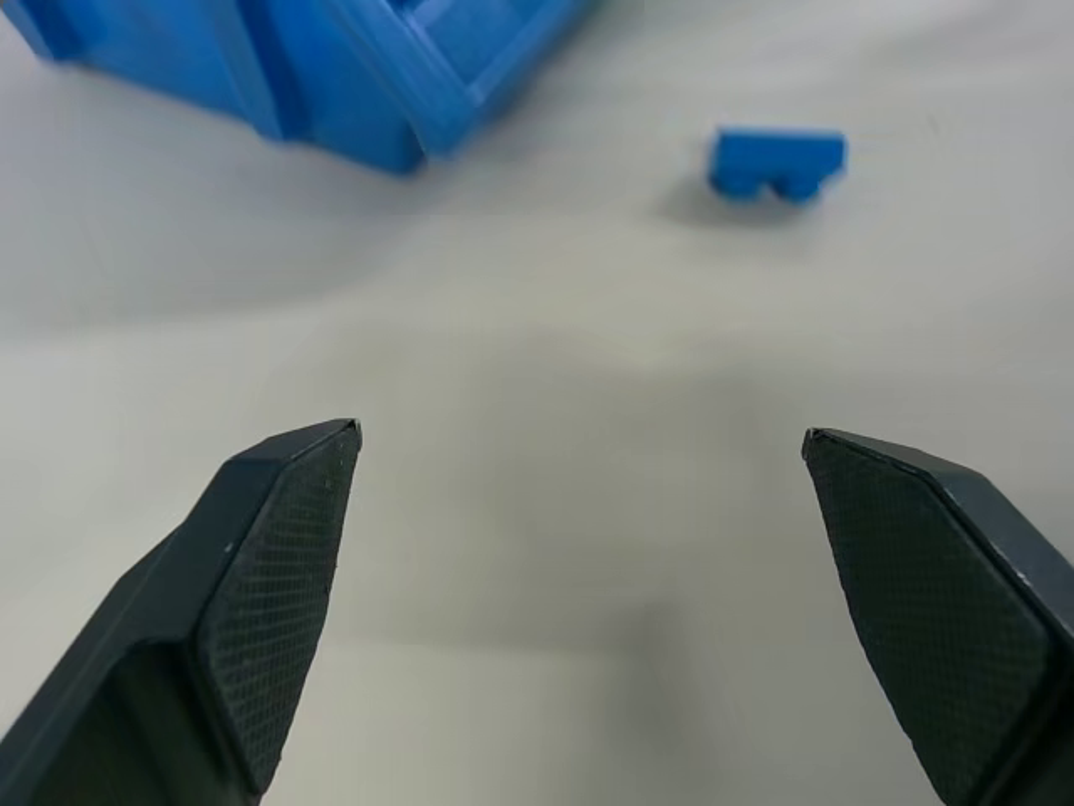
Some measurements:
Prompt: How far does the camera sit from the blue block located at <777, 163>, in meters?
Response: Roughly 0.161 m.

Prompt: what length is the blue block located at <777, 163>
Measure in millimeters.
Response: Probably 32 mm.

